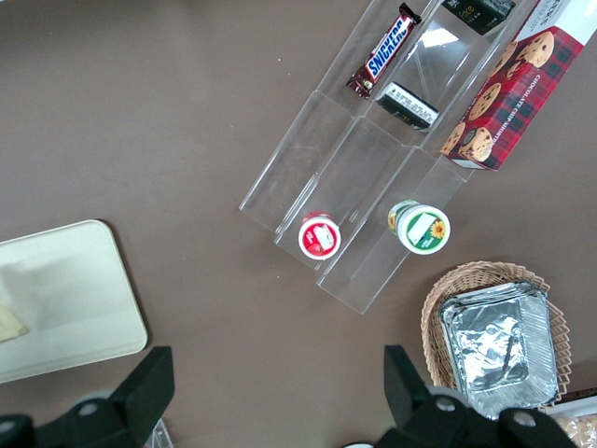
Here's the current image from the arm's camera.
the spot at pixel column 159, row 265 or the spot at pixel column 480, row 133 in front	the spot at pixel column 480, row 133
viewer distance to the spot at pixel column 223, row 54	22.2 inches
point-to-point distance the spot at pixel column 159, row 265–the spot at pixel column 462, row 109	21.1 inches
